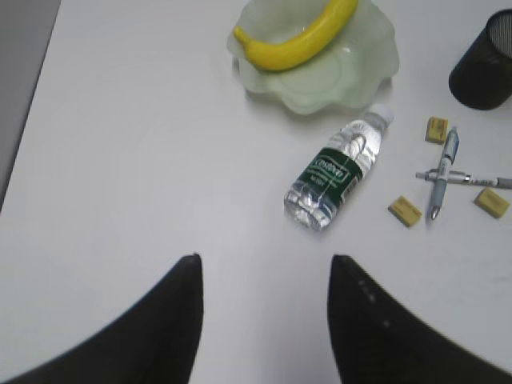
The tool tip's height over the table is 327 millimeters.
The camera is 451 millimeters above the table.
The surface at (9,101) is 32 millimeters above the table.
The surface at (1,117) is 36 millimeters above the table.
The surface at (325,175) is 56 millimeters above the table.
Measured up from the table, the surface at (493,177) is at 0 millimeters.
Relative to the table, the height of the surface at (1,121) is 34 millimeters.
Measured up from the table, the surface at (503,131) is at 0 millimeters.
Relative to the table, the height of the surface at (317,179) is 55 millimeters.
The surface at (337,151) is 55 millimeters above the table.
